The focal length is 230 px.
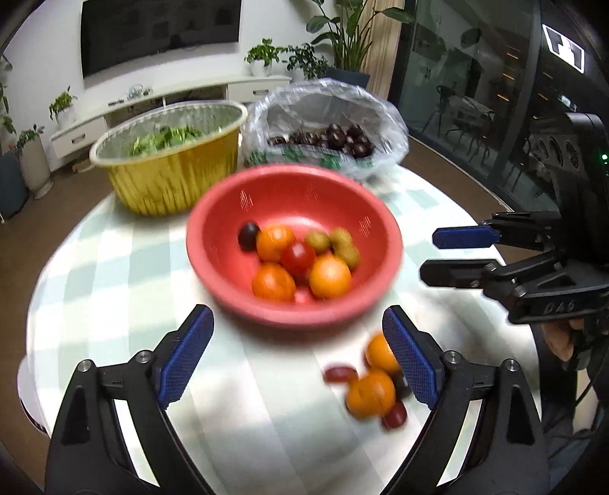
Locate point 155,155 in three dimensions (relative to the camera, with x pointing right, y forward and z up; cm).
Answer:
(-14.7, 19.8, 9.2)

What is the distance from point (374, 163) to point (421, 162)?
175.1 centimetres

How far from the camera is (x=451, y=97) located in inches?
69.15

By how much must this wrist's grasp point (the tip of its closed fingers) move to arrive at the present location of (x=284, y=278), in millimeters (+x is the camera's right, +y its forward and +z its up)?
(-10, 66, 5)

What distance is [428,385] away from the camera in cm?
6.2

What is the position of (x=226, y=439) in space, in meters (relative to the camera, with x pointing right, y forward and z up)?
(-0.052, 0.124, -0.146)

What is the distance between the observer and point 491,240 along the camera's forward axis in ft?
0.471

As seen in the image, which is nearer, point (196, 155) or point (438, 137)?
point (196, 155)

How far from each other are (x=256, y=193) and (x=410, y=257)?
8.00 inches

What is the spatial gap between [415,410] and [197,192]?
337mm

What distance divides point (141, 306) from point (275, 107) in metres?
0.340

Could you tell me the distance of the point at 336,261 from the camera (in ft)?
0.681

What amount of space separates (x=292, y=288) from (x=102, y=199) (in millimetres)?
1495

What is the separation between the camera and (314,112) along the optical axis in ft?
1.230

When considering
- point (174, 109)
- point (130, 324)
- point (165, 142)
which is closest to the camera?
point (130, 324)

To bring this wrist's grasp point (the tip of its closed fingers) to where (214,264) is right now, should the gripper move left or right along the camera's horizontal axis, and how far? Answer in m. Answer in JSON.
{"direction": "left", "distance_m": 0.071}

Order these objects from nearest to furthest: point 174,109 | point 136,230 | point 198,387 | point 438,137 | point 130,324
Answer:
point 198,387 → point 130,324 → point 136,230 → point 174,109 → point 438,137

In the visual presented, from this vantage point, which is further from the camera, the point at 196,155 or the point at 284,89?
the point at 284,89

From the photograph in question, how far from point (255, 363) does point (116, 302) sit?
160 mm

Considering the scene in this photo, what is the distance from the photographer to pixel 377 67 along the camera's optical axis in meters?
1.799

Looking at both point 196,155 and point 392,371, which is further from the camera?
point 196,155

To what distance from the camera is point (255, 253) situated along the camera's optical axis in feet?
0.819

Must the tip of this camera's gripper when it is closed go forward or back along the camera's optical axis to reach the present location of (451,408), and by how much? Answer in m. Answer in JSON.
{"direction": "back", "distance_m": 0.085}

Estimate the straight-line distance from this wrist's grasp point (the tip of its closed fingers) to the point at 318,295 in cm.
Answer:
7.5

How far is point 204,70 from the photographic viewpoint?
1.486 meters

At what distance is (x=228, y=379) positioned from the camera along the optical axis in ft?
0.523

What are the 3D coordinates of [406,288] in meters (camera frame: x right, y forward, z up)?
(0.120, 0.236, -0.049)
